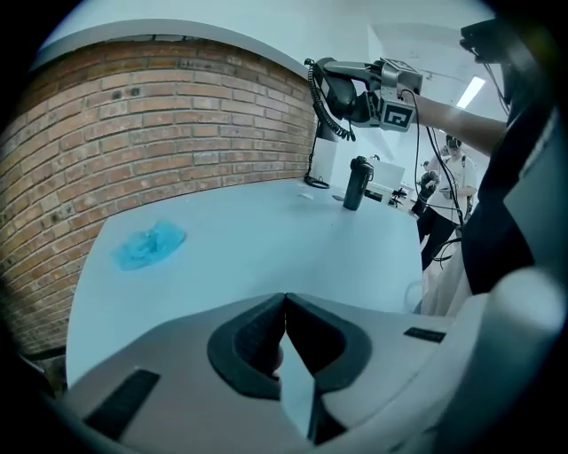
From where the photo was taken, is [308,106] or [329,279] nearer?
[329,279]

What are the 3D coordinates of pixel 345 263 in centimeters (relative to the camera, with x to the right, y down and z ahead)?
(13.5, 8.4, 26.6)

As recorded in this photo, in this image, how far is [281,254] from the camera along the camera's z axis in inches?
10.92

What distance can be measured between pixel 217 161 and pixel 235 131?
0.169m

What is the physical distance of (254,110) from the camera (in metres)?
0.544

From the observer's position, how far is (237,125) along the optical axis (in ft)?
1.749

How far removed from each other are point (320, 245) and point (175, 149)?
63.3 centimetres

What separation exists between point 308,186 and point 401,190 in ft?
11.267

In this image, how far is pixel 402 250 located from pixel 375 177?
1.291 metres

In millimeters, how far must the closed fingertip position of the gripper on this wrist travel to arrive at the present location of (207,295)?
154

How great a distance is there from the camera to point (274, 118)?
0.639 meters

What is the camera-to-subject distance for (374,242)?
0.342m

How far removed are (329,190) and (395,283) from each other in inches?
25.19

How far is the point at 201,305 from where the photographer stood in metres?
0.163

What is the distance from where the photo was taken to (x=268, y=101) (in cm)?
56.3

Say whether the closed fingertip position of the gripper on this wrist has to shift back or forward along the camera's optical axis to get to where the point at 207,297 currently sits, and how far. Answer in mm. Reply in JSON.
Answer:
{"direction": "forward", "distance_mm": 66}

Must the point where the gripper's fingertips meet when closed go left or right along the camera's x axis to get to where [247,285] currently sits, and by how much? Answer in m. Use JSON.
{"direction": "left", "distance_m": 0.066}

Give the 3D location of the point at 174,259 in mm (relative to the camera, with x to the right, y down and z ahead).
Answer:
(-219, 71, 223)

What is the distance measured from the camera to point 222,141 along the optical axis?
1.721ft

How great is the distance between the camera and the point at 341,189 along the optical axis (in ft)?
2.721

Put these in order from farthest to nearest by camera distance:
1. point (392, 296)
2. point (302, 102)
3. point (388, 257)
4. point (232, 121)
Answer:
point (302, 102)
point (232, 121)
point (388, 257)
point (392, 296)

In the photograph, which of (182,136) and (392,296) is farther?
(182,136)

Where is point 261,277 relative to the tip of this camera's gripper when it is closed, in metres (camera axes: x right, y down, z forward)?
(-0.045, 0.040, 0.112)

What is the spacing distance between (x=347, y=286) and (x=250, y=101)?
81.9 centimetres

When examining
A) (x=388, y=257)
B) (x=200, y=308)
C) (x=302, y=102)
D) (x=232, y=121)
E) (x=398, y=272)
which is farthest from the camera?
(x=302, y=102)

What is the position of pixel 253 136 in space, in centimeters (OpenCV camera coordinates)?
(-15.2, -45.9, 61.2)

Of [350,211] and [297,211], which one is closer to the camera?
[297,211]
